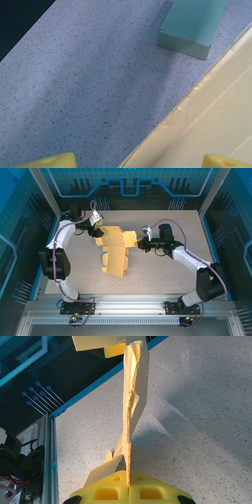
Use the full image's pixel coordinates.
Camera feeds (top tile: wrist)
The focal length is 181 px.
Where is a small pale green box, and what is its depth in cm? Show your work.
Position in the image: (193, 22)
Edges: (167, 13), (217, 30)
Span in the image = sqrt((217 - 167)**2 + (30 - 13)**2) = 53 px
True span ~ 10.4 cm
Distance = focal length * true span / span in the image = 181 * 10.4 / 53 = 35.5 cm
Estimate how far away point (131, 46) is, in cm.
38.8
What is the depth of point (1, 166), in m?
0.285
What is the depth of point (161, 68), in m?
0.361
